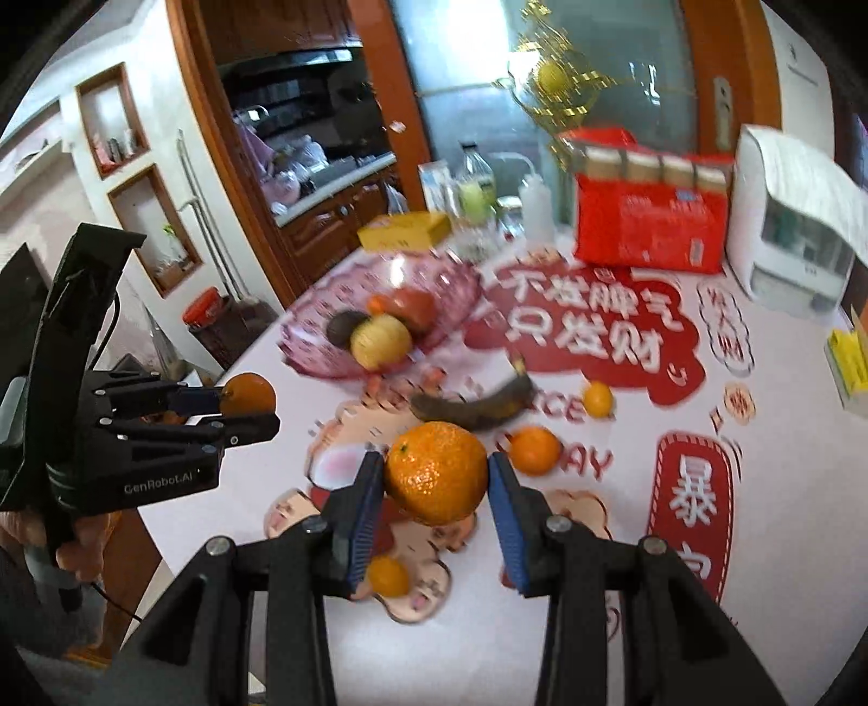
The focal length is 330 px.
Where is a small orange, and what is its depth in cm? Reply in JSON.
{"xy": [535, 449], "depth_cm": 26.9}
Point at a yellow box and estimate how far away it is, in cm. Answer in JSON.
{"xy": [405, 231], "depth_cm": 63.3}
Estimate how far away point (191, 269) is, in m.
1.255
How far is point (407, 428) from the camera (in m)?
0.354
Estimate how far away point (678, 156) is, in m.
0.332
